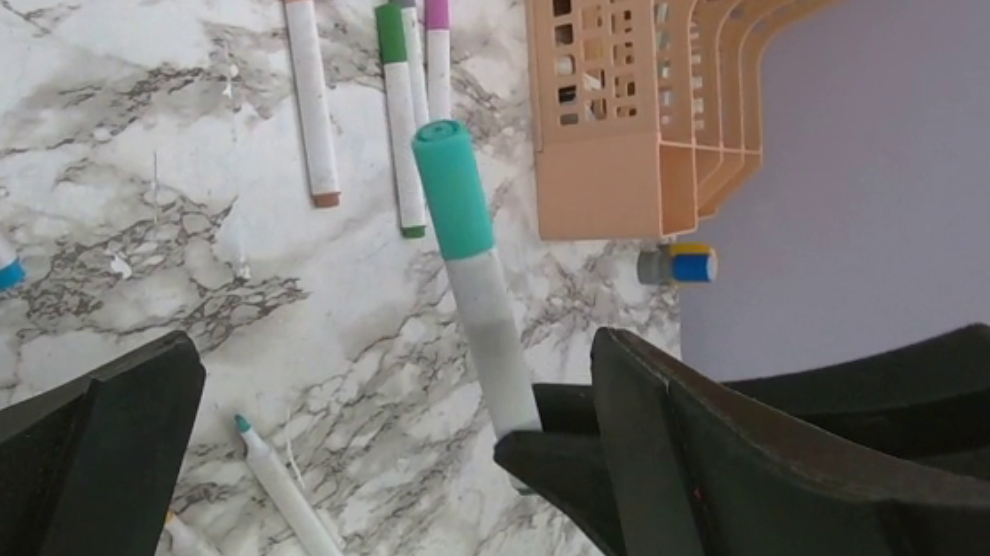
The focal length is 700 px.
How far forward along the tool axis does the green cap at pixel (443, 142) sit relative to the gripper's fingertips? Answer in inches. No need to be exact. 1 in.
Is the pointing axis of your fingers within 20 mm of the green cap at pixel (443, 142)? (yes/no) No.
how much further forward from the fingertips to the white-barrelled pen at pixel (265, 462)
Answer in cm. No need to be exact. 4 cm.
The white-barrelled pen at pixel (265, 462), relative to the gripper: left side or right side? Left.
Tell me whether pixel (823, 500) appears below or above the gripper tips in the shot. Below.
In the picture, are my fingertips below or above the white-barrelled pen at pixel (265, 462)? Above.
